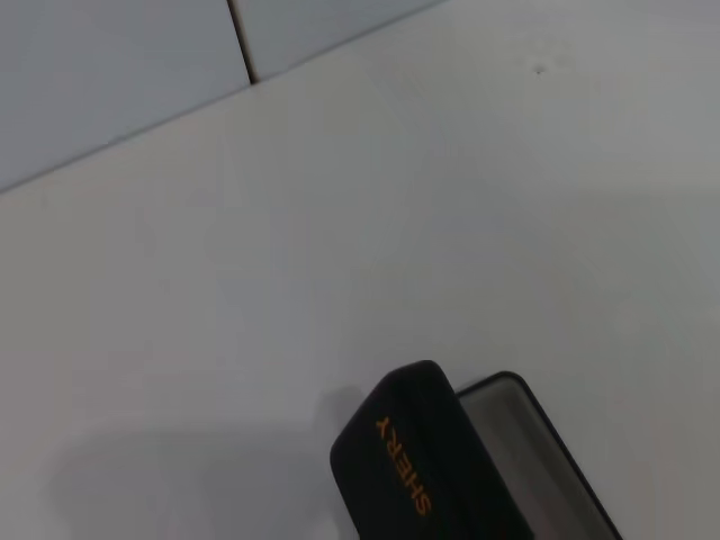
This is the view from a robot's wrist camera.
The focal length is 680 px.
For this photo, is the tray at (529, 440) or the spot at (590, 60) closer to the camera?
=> tray at (529, 440)
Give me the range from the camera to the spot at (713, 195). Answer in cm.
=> 31.7
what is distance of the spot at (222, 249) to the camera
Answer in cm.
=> 31.9
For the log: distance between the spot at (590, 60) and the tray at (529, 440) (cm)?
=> 20.5
